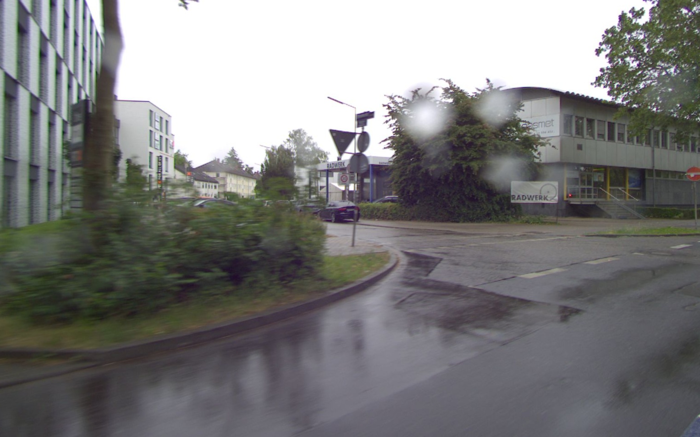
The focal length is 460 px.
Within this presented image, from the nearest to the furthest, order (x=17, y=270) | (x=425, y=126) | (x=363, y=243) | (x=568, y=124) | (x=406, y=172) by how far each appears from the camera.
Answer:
(x=17, y=270) → (x=363, y=243) → (x=425, y=126) → (x=406, y=172) → (x=568, y=124)

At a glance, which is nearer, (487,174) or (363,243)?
(363,243)

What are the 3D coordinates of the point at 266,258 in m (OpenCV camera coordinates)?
(-1.17, 0.52, 6.37)

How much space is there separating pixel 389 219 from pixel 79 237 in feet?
83.2

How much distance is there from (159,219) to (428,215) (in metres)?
22.8

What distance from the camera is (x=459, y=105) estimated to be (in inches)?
1002

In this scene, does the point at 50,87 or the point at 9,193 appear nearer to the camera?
the point at 9,193

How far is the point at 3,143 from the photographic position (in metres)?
19.0

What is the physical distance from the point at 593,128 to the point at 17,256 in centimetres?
3815

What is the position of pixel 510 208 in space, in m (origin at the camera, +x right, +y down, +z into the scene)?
(9.41, -0.56, 26.72)

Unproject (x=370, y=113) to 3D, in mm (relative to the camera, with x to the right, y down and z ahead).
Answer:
(590, -2881, 12774)

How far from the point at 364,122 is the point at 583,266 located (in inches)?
262

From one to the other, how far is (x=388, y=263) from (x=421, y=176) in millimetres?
18278

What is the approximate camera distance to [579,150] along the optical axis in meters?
33.6

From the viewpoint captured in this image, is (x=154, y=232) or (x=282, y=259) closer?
(x=154, y=232)

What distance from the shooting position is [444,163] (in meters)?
25.6

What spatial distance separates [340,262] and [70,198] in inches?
180

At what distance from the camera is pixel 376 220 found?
2958 centimetres

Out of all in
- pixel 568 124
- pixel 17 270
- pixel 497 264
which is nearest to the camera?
pixel 17 270

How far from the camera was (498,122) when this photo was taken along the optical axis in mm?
28019

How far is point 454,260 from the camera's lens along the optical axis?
33.1 ft

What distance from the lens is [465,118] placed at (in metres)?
25.8

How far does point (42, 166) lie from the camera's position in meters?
25.4
